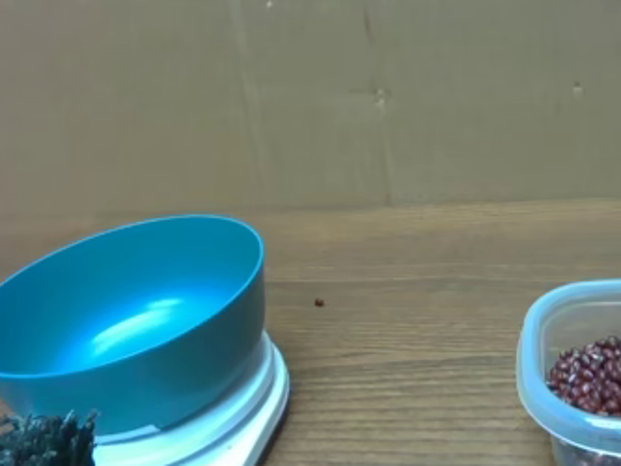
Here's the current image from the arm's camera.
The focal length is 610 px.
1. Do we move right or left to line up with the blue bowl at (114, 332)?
left
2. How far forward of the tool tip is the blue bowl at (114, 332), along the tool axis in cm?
26.4 centimetres
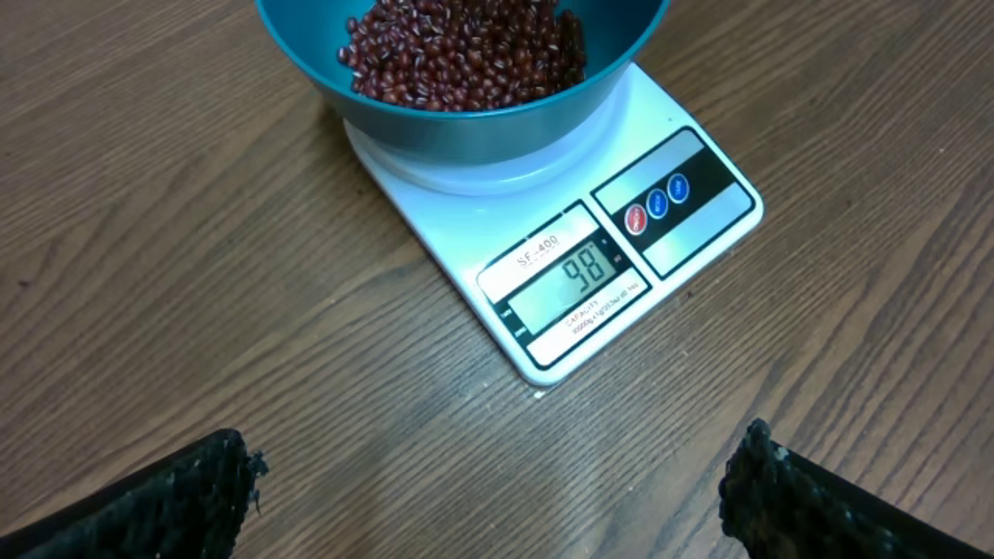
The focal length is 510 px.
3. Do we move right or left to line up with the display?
right
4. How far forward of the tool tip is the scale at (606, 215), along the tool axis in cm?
16.6 centimetres
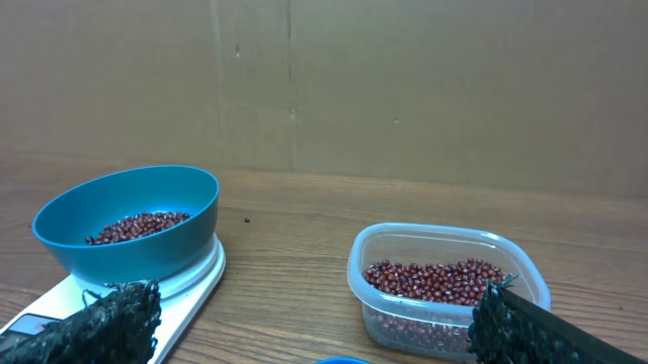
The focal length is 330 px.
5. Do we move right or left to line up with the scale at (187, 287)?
left
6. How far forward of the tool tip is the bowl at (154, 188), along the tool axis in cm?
29.5 centimetres
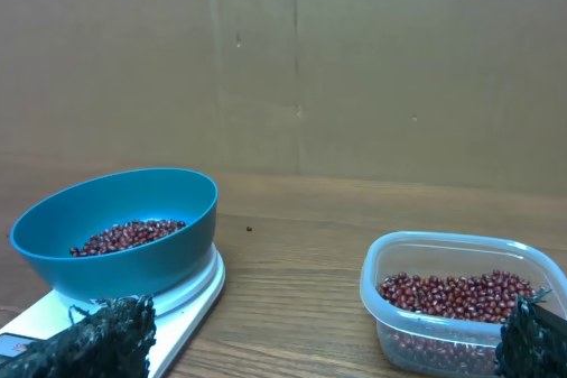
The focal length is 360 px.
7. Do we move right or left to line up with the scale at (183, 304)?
left
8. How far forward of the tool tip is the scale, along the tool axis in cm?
17.6 centimetres
